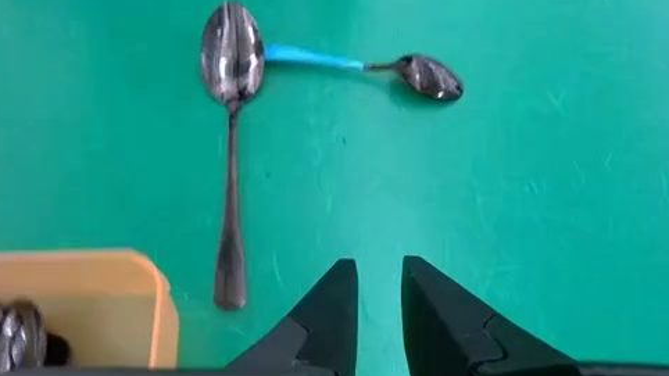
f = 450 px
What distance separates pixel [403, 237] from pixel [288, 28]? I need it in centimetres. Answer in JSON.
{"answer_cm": 18.5}
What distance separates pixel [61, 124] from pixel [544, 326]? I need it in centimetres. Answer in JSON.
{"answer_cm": 34.3}
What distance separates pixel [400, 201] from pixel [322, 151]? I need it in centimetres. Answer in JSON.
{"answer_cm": 6.3}
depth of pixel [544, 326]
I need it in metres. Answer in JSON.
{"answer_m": 0.279}
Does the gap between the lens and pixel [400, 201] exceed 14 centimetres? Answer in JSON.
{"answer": true}
